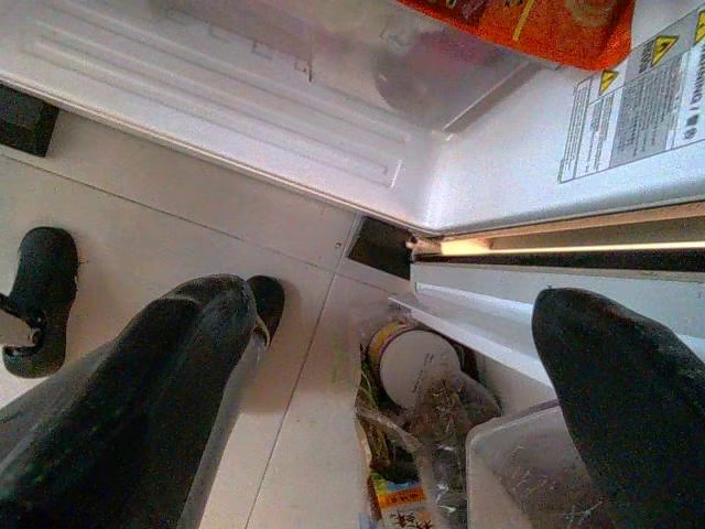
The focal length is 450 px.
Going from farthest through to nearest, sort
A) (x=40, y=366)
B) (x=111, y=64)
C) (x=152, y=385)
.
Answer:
(x=40, y=366) → (x=111, y=64) → (x=152, y=385)

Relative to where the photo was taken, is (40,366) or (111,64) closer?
(111,64)

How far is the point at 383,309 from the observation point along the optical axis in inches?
26.92

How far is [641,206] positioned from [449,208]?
0.319 m

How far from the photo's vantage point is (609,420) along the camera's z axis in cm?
7.8

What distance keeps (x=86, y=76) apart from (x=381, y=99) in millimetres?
336

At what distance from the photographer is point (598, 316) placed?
3.24 inches

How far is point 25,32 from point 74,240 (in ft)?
0.851

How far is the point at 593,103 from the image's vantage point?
0.883ft

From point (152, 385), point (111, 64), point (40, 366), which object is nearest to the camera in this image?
point (152, 385)

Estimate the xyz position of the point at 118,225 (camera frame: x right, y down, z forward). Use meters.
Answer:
(-0.329, -0.048, 0.625)

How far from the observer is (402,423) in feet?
1.916

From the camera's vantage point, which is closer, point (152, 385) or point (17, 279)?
point (152, 385)

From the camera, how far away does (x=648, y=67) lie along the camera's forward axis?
0.748ft

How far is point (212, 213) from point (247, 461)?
37.4 cm

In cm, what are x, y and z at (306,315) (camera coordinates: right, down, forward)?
(-6.9, 8.4, 66.8)

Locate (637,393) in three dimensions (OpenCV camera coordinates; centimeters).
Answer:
(4.5, 2.1, 7.1)

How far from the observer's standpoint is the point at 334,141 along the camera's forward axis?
0.545 metres

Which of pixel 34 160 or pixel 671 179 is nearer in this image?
pixel 671 179

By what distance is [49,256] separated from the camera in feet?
1.946

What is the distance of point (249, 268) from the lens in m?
0.650

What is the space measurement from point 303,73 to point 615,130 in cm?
38.0

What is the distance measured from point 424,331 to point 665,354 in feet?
1.695
